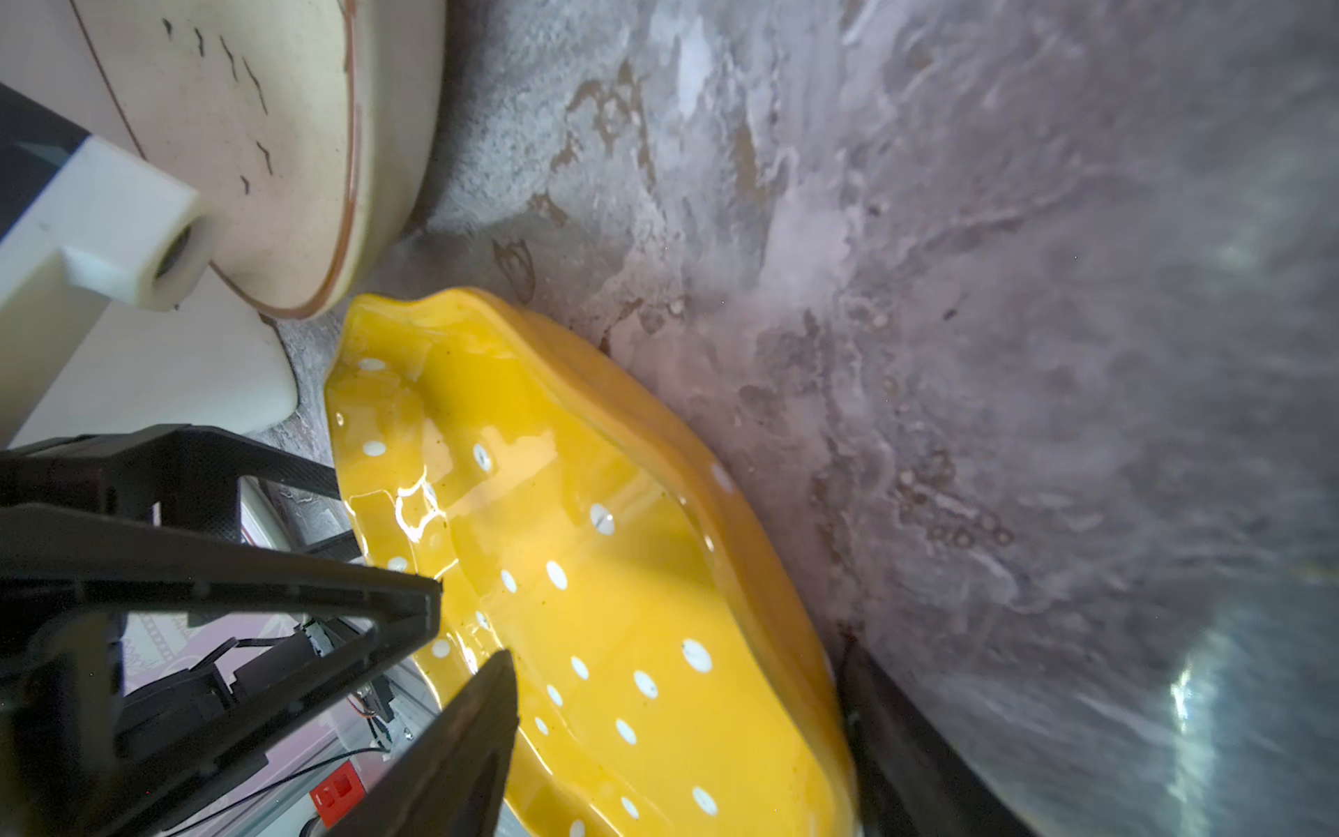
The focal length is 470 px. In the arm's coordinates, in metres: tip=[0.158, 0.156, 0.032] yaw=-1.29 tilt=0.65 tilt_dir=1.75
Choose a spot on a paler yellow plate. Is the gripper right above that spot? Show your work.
Paler yellow plate: pixel (527, 483)
Going straight down, the gripper lands at: (703, 633)
Error right in the picture ≈ -0.058 m
Error up in the picture ≈ 0.015 m
Picture right, in the arm's axes = (cos(yaw), sin(yaw)) = (cos(-1.29), sin(-1.29)) = (0.277, -0.961)
Picture up, in the arm's axes = (-sin(yaw), cos(yaw)) = (0.961, 0.277)
Move = error right * picture right + error up * picture up = -0.058 * (0.277, -0.961) + 0.015 * (0.961, 0.277) = (-0.002, 0.060) m
New position = tip + move = (0.158, 0.156) + (-0.002, 0.060) = (0.156, 0.216) m
Distance to move = sqrt((-0.002)^2 + 0.060^2) = 0.060 m
Lined up (within 0.02 m)? 0.060 >= 0.02, so no
